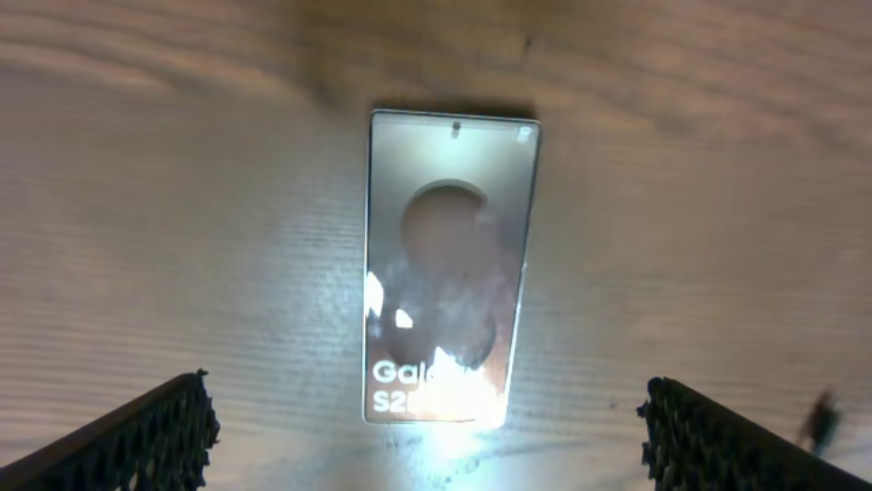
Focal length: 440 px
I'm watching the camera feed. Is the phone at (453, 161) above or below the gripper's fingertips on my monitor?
above
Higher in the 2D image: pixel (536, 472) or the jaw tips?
the jaw tips
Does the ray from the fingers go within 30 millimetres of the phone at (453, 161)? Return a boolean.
true
